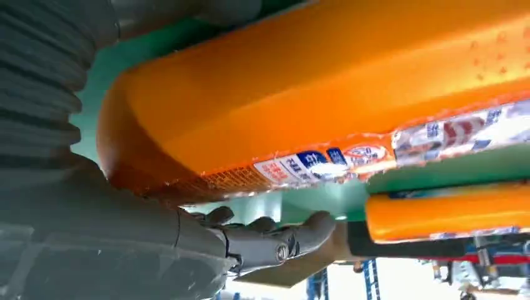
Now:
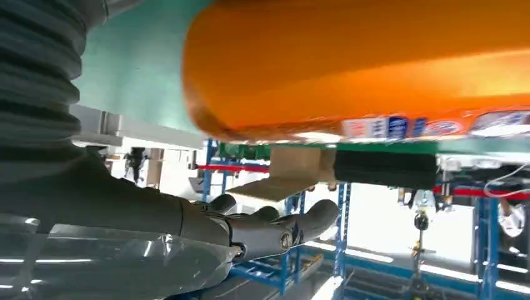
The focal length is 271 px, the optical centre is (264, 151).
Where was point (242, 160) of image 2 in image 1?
hidden
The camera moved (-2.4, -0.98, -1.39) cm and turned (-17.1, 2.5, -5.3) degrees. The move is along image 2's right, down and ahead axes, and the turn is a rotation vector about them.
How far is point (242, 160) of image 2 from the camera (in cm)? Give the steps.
In image 1: hidden, so can't triangulate
Depth: about 320.9 cm
